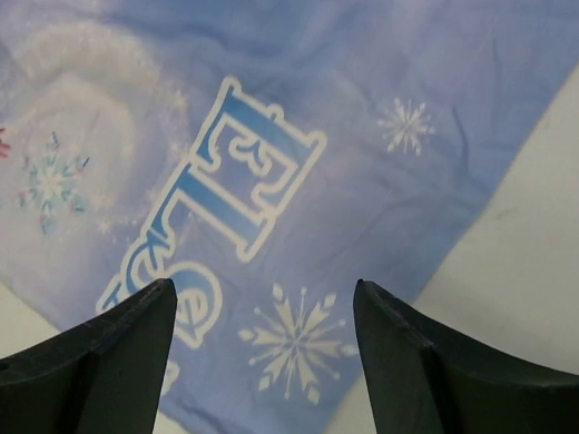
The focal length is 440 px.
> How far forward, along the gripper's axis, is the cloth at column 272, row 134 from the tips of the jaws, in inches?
~5.8 inches
